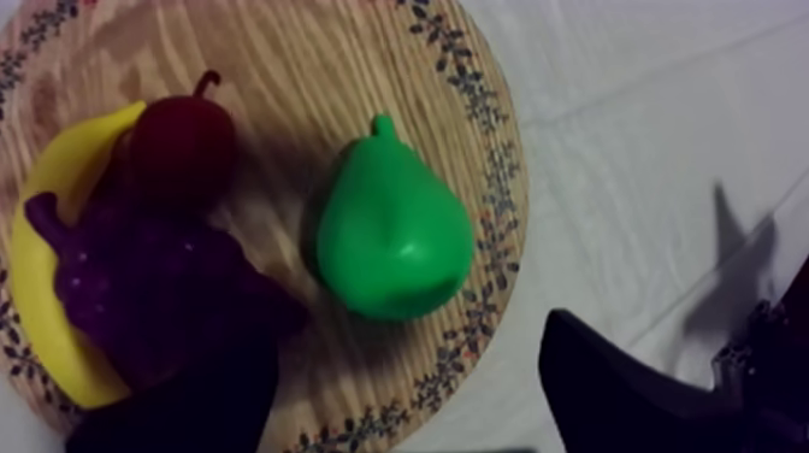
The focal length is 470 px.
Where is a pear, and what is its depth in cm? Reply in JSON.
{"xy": [391, 235], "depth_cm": 18.2}
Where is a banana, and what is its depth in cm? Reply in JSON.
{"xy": [42, 277], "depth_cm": 16.0}
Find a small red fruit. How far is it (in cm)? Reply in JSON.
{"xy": [179, 145], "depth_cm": 17.0}
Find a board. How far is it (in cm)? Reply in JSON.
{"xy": [301, 74], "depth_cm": 22.9}
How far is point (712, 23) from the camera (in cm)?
33.6
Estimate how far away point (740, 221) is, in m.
0.350
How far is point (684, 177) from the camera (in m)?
0.321
